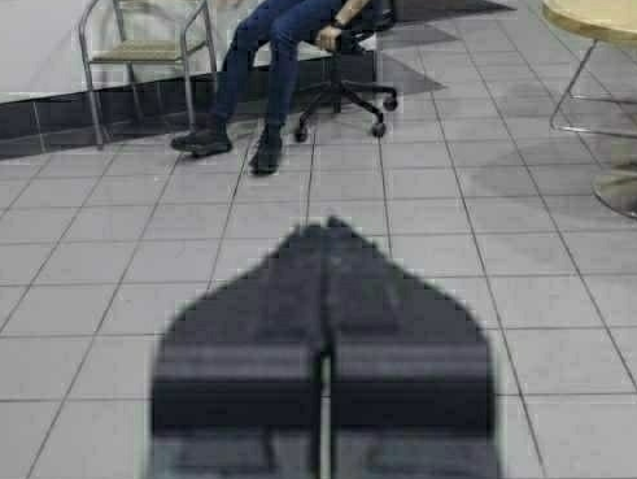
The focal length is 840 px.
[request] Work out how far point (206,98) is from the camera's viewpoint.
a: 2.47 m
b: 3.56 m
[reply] b
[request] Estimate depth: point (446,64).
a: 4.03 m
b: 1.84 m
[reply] a
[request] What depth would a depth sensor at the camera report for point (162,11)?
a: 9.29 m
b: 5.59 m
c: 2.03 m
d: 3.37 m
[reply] d
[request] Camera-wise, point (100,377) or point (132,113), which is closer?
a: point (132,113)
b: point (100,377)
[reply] b
